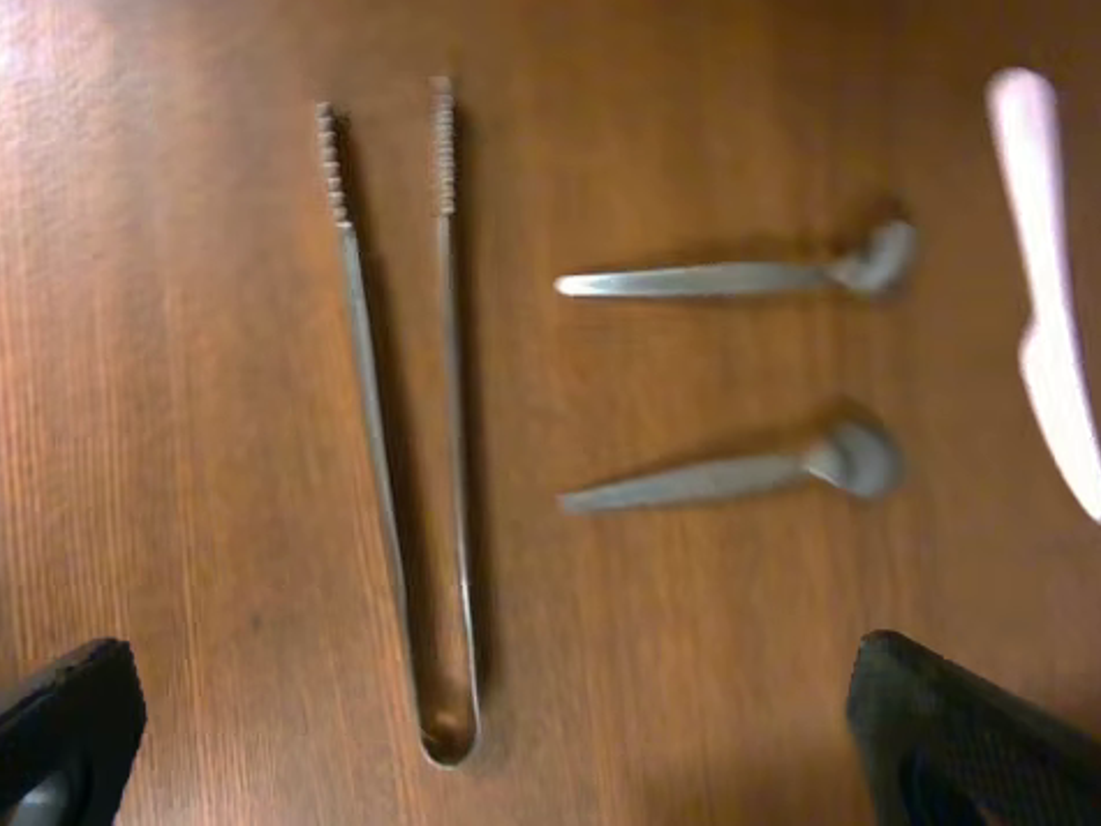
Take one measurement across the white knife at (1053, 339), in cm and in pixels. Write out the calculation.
Actual span: about 17.2 cm
Edges: (1012, 69), (1078, 501)
Span in the image = sqrt((1078 - 1012)^2 + (501 - 69)^2) = 437 px
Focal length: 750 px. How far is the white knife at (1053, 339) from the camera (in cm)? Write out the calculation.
Depth = focal length * actual span / span in the image = 750 * 17.2 / 437 = 29.5 cm
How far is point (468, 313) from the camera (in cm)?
26.2
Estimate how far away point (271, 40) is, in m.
0.253
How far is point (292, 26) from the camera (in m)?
0.254
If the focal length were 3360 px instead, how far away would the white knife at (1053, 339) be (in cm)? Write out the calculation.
Depth = focal length * actual span / span in the image = 3360 * 17.2 / 437 = 132.2 cm
